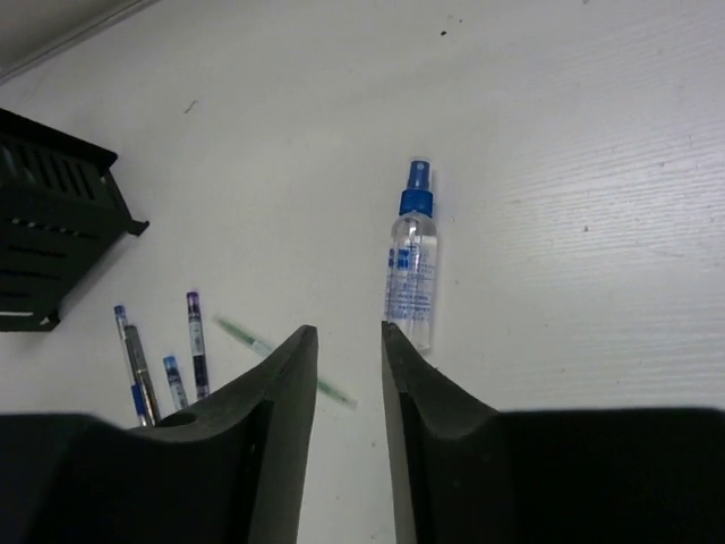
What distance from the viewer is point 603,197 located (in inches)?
10.88

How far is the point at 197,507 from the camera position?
5.3cm

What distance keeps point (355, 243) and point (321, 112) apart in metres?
0.119

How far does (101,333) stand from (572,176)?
0.462 meters

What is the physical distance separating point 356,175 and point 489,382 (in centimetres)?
18.4

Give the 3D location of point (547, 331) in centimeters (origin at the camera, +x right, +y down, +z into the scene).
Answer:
(11.5, 3.5, 28.1)

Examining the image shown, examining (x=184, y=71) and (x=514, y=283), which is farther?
(x=184, y=71)

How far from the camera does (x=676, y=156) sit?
0.262m

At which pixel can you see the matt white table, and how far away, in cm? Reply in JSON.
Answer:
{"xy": [589, 136], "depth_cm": 28.4}

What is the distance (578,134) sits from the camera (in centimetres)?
28.7

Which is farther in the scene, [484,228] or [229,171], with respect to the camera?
[229,171]

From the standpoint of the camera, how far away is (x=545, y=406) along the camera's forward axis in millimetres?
277

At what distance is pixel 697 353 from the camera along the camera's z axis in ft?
0.810

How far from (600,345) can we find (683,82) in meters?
0.165

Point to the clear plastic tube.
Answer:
[410, 273]

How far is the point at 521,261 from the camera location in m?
0.293

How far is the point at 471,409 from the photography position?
0.255 feet

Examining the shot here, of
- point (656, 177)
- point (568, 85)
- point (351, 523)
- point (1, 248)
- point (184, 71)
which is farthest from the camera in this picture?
point (184, 71)

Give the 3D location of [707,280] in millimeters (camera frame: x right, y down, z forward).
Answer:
(192, 3, 249)
